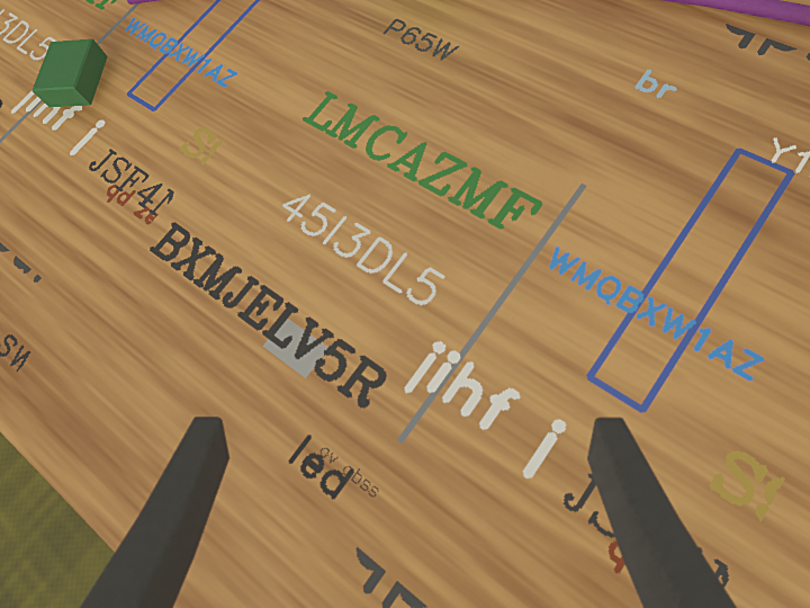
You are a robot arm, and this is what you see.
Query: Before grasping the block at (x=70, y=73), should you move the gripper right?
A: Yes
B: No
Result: B
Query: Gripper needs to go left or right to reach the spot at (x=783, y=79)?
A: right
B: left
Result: A
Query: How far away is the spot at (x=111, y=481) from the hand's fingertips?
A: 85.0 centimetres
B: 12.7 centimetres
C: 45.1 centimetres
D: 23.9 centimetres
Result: B
